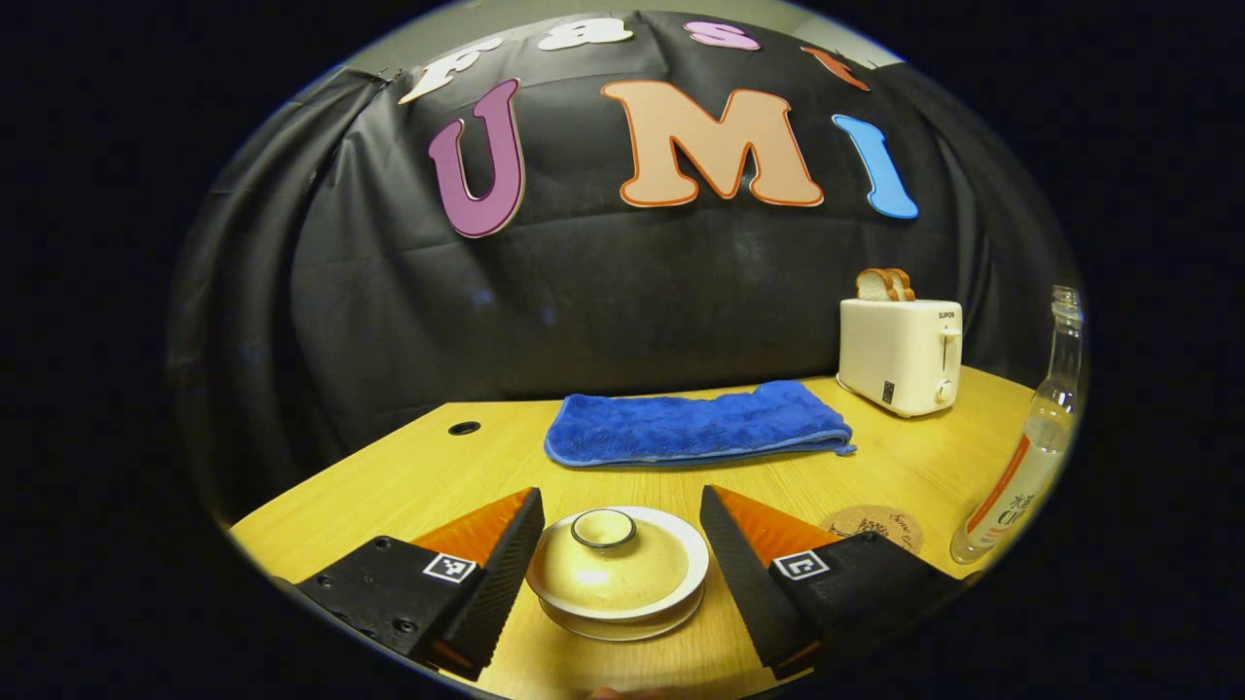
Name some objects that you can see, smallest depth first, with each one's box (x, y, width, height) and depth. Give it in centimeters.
white lidded bowl: [526, 507, 183, 116]; 10.3 cm
blue towel: [545, 380, 311, 87]; 29.7 cm
bread slice: [856, 268, 46, 33]; 33.4 cm
colorful letter cutout: [601, 81, 222, 126]; 35.0 cm
colorful letter cutout: [429, 79, 96, 159]; 41.8 cm

